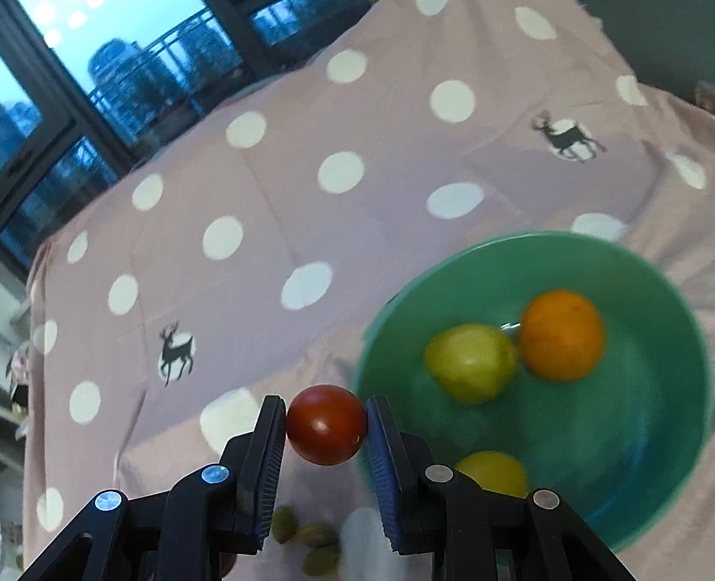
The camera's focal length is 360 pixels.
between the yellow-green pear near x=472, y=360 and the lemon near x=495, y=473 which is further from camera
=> the yellow-green pear
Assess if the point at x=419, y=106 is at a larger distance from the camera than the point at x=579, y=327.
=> yes
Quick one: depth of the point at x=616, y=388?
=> 0.187 m
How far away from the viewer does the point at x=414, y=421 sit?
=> 0.233 m
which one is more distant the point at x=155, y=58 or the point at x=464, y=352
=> the point at x=155, y=58
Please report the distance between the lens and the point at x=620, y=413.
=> 0.175 m
